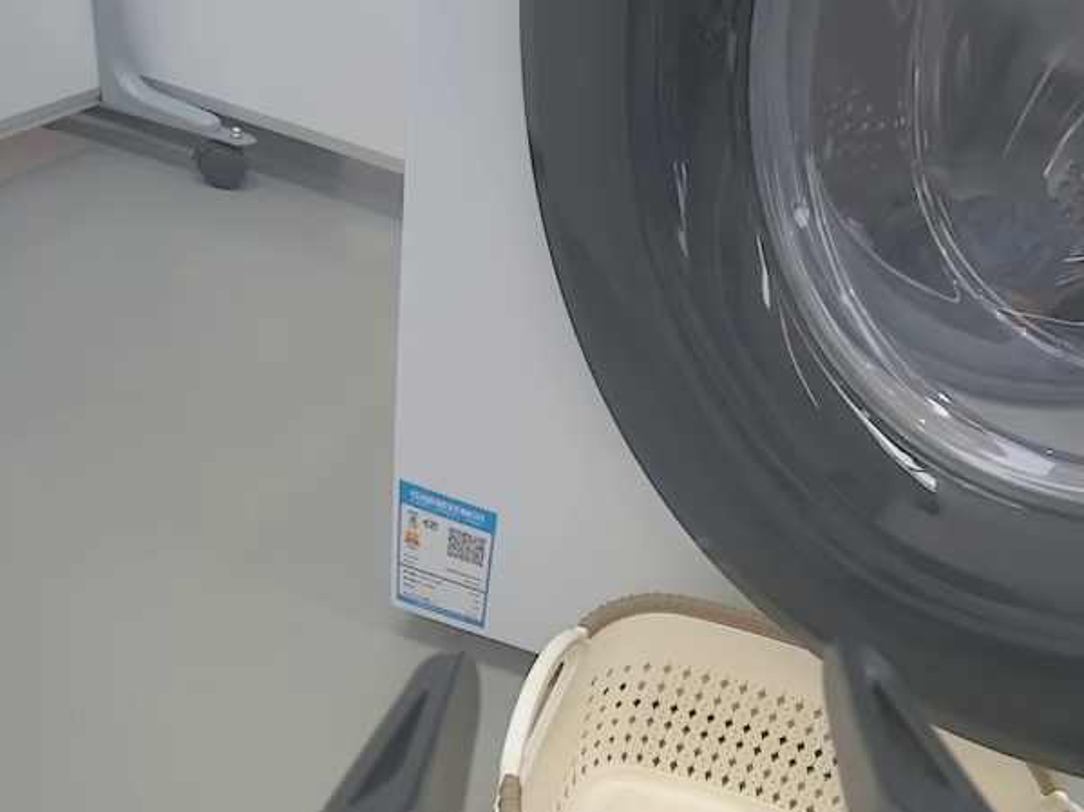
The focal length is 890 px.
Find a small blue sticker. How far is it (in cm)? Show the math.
Position in the image: (444, 556)
Opposite edges: (395, 552), (491, 561)
Size in the image = √((491 - 395)² + (561 - 552)²) = 96 px
True size ≈ 6.0 cm
Depth = focal length × true size / size in the image = 890 × 6.0 / 96 = 55.6 cm
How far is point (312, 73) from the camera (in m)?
0.81
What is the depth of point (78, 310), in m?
0.74
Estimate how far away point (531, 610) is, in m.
0.54
